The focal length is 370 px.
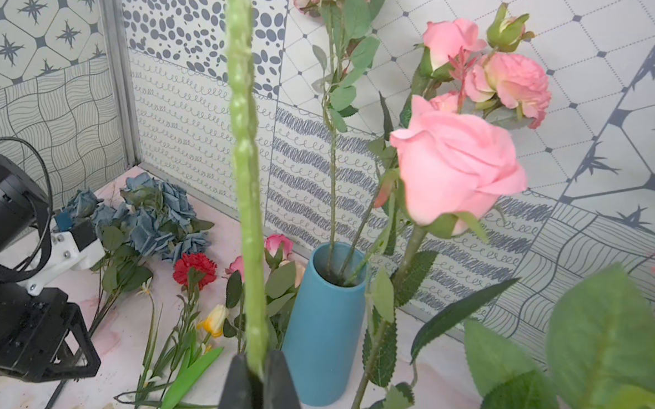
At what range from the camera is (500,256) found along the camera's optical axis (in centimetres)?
62.0

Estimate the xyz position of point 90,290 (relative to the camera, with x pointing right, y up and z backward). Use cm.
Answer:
(-40.2, -13.7, -58.0)

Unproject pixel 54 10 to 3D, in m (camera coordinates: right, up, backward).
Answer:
(-0.493, 0.328, -0.559)

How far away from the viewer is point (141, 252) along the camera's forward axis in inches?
23.72

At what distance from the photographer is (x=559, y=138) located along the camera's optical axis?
20.01 inches

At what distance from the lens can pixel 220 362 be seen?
0.555m

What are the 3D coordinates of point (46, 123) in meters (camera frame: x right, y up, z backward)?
(-0.553, 0.147, -0.627)

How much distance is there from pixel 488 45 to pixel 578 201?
0.246 meters

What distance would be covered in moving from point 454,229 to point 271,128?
0.508m

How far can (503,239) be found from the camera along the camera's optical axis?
0.601 m

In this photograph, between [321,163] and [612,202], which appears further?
[321,163]

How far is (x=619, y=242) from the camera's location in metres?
0.546

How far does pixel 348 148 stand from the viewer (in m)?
0.626

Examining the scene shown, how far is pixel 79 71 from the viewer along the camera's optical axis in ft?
2.138

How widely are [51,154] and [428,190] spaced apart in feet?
2.541

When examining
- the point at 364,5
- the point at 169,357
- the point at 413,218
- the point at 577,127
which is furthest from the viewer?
the point at 169,357

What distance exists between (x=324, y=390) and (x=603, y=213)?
398 mm

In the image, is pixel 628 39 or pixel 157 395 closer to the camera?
pixel 628 39

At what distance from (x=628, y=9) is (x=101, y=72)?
2.730 ft

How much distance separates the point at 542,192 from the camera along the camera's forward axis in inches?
21.60

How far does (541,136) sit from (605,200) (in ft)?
0.329

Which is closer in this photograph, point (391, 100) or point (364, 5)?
point (364, 5)

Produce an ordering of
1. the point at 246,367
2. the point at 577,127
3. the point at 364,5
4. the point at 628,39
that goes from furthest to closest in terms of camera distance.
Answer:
the point at 577,127, the point at 628,39, the point at 364,5, the point at 246,367
